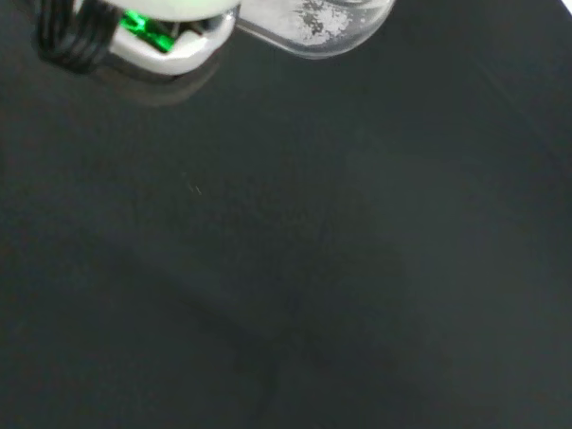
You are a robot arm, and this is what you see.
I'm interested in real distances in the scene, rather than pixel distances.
Compute the norm of the vector from the point at (72, 252) to the point at (11, 314).

43 mm.

Compute the norm of the vector from the point at (299, 90) to the point at (252, 162).

88 mm.

Compute the norm of the vector from the point at (273, 173) to the point at (437, 292).

187 mm.

The point at (259, 407) and the point at (252, 162): which one is nearer to the camera?

The point at (259, 407).

